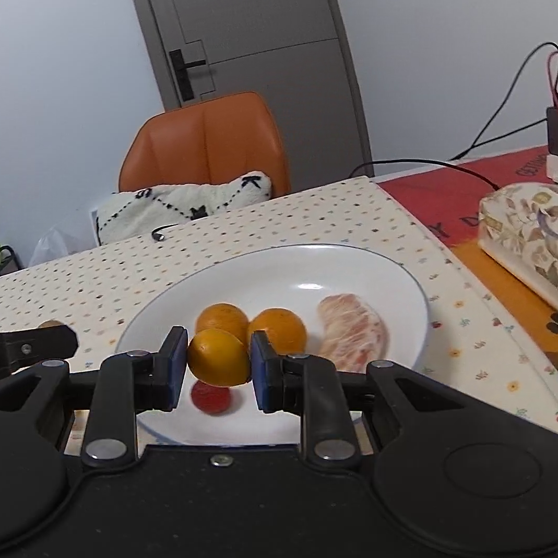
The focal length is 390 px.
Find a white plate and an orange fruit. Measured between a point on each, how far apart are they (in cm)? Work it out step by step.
White plate: at (293, 277), depth: about 31.7 cm
Orange fruit: at (284, 329), depth: about 23.7 cm
Offset in the image plane: about 3.2 cm
Depth offset = 31.7 - 23.7 = 8.0 cm
Straight-line distance = sqrt(offset in the image plane^2 + depth offset^2) = sqrt(3.2^2 + 8.0^2) = 8.6 cm
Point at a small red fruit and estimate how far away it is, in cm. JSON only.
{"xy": [211, 400], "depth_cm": 21.9}
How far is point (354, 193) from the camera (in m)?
0.512
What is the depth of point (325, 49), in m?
1.587
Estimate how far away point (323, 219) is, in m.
0.466
